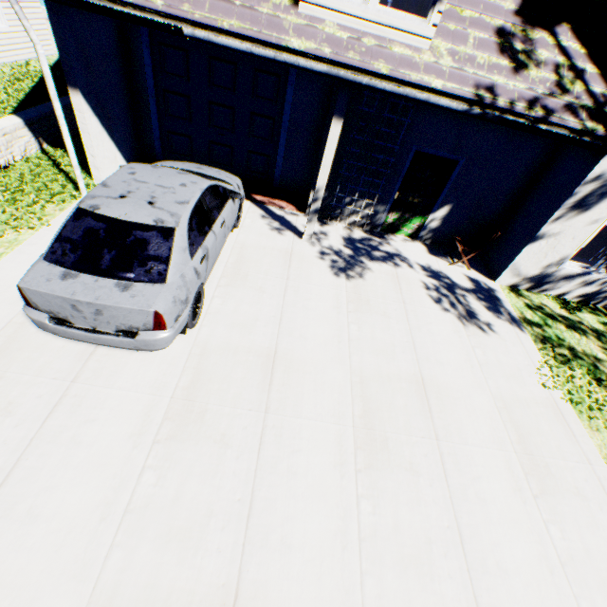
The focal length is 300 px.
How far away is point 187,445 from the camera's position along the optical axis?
3.66 metres

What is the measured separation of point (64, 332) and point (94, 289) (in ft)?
2.54

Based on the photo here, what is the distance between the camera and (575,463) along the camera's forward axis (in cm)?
460

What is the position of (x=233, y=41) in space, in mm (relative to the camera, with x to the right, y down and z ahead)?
(-1061, -3993, 4621)

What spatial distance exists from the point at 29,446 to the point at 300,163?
8.00 m

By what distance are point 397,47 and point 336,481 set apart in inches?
252

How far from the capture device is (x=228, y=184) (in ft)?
20.1

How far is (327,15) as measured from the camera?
4.64m

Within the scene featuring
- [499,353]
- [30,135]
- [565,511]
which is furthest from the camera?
[30,135]

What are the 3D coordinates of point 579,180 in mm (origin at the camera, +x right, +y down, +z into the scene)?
(5419, -2415, 5969)

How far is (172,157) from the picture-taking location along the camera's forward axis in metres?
8.59

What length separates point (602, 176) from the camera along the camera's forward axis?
5.81m

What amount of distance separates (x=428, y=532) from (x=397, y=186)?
6.81 meters

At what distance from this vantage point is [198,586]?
285 centimetres

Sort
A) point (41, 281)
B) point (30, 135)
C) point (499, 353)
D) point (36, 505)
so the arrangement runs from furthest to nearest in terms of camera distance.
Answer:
point (30, 135), point (499, 353), point (41, 281), point (36, 505)

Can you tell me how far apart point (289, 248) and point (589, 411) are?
21.2 ft

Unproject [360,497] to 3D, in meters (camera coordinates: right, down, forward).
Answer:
(0.69, 2.34, 3.66)

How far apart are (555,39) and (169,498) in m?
8.95

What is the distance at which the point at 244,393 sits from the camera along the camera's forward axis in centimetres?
427

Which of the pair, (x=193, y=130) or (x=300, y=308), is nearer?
(x=300, y=308)

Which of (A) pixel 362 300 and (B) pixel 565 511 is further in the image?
(A) pixel 362 300

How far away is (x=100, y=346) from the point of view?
430 cm

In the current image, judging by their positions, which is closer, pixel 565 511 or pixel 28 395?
pixel 28 395
